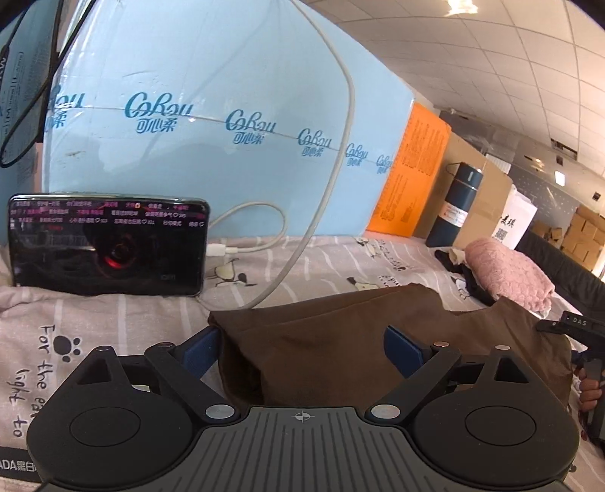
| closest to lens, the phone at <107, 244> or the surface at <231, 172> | the phone at <107, 244> |
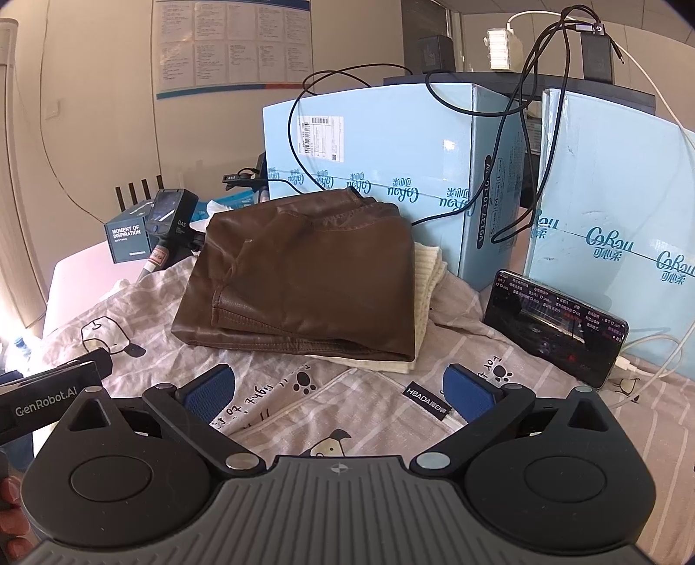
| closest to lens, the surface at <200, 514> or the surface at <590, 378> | the surface at <200, 514> |
